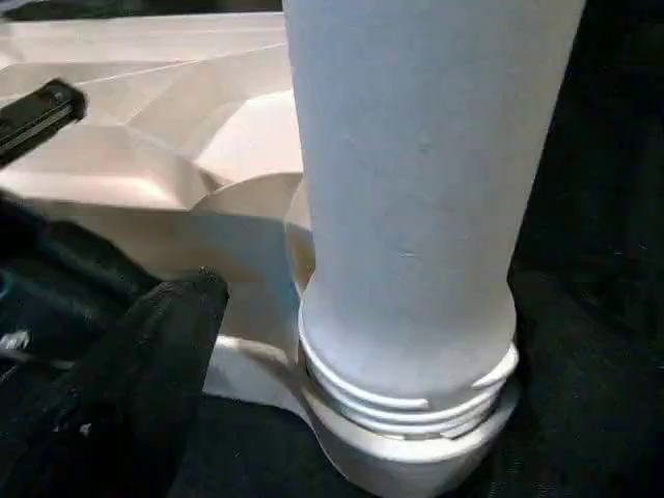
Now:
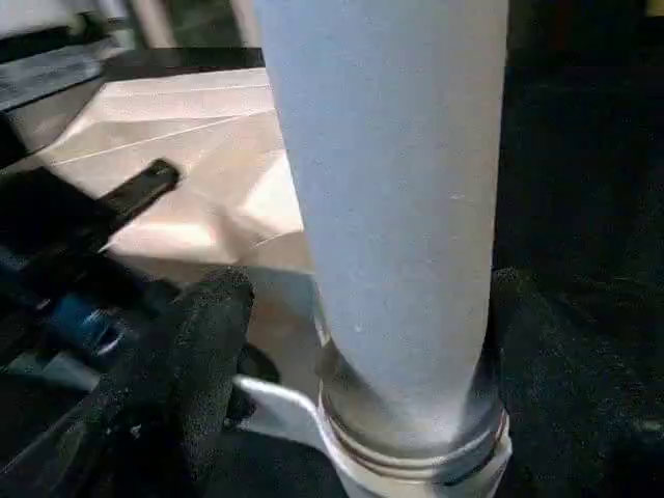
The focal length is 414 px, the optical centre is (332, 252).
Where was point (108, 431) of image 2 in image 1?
on the gripper
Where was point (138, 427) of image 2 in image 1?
on the gripper
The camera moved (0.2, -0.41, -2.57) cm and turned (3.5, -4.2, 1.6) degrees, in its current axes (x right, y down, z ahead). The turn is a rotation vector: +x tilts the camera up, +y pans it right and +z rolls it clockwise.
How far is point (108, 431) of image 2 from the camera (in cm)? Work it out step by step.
Same point in image 1: it moves with the camera, so can't triangulate
Depth: about 5.7 cm
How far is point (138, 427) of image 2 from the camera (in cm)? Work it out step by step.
Same point in image 1: it moves with the camera, so can't triangulate
Depth: about 5.9 cm
